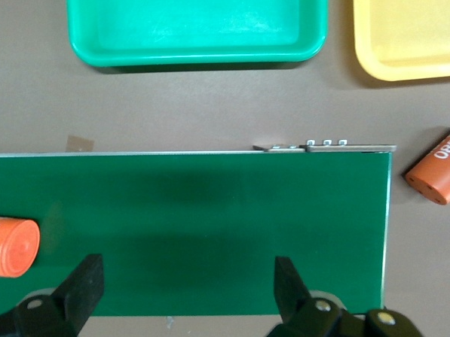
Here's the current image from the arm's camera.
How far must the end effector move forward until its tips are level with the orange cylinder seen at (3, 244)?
Close to 6 centimetres.
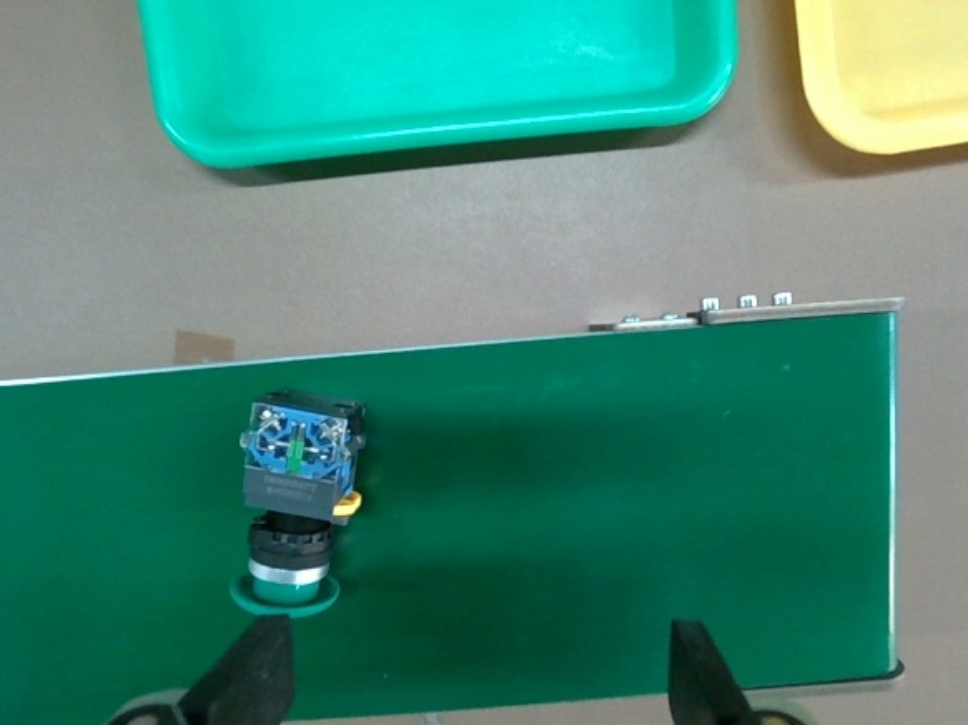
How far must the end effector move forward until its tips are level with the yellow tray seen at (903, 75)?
Close to 15 centimetres.
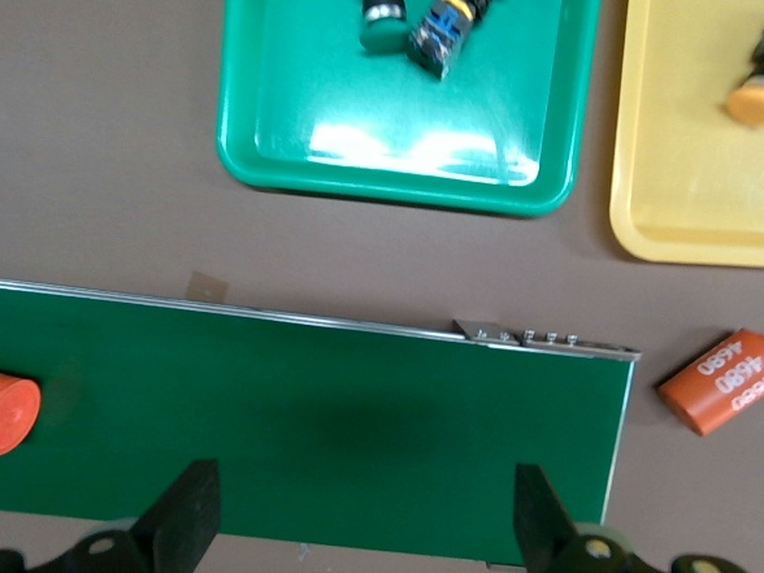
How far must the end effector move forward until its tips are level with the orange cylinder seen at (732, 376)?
Close to 19 centimetres.
